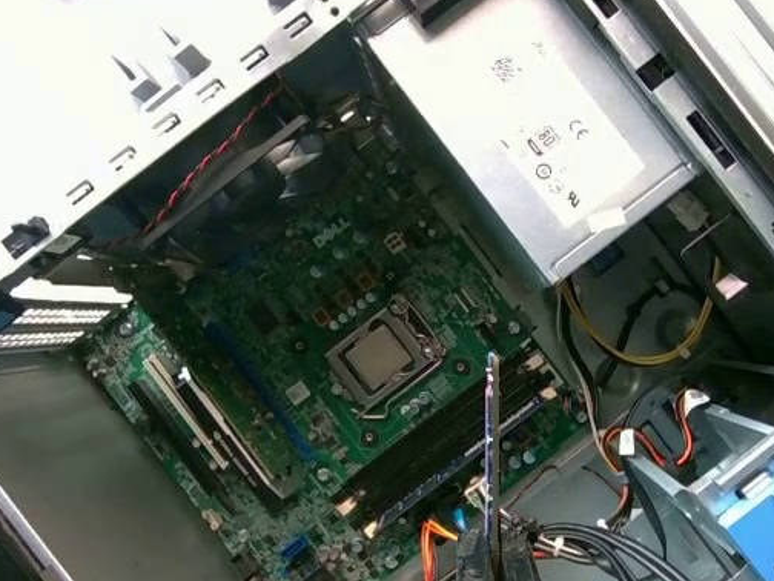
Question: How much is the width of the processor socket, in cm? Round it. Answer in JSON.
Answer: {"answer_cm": 7}

